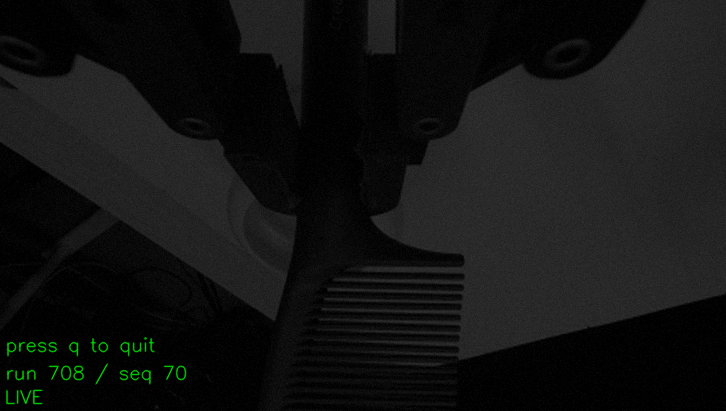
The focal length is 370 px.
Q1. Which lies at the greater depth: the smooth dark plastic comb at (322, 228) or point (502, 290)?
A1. point (502, 290)

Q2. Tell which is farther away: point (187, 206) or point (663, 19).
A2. point (187, 206)

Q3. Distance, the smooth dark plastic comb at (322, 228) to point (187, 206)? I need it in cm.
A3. 28.8 centimeters

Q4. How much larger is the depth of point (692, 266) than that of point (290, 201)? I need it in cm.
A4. 25.1 centimeters

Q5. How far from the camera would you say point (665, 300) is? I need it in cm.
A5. 38.3 centimeters

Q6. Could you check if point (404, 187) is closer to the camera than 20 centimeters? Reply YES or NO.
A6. NO

